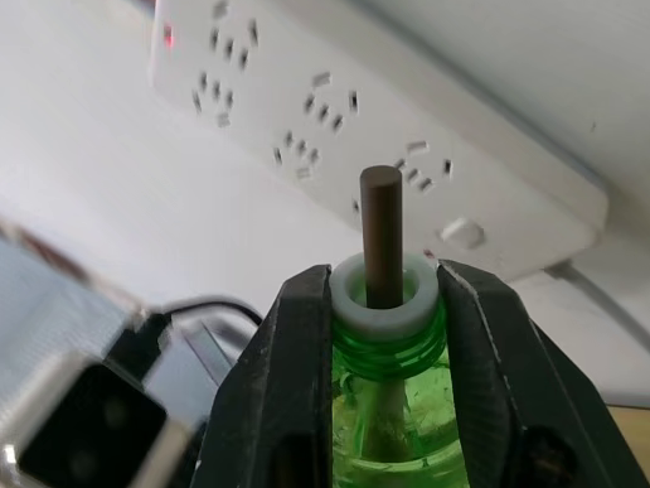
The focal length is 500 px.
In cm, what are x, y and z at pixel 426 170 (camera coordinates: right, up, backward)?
(4.0, 2.8, -19.1)

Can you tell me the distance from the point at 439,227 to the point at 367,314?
0.136 meters

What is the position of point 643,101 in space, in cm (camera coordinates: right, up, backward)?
(10.2, 4.5, -15.1)

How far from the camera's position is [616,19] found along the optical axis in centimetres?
13.5

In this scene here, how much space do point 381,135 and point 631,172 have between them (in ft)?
0.304

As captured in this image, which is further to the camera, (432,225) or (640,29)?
(432,225)

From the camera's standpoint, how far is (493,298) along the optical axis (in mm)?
81

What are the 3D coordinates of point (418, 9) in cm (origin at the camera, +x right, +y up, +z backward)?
(3.2, 8.0, -16.5)

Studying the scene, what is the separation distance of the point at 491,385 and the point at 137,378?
16.2 cm

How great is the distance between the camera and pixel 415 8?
165mm

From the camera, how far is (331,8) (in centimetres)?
15.6

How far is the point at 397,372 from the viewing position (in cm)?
8.8

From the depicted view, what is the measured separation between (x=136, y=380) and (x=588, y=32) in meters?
0.196

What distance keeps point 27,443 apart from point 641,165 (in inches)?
8.86

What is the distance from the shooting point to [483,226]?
20.0cm

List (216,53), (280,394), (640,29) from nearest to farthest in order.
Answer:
(280,394) → (640,29) → (216,53)

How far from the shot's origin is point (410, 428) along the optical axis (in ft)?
0.308

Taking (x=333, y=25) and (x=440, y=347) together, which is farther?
(x=333, y=25)

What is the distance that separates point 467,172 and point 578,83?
47 mm

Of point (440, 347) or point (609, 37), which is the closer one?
point (440, 347)

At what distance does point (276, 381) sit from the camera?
66mm

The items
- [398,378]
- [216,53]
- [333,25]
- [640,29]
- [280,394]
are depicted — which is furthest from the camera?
[216,53]

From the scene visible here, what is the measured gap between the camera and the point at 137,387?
0.599 ft
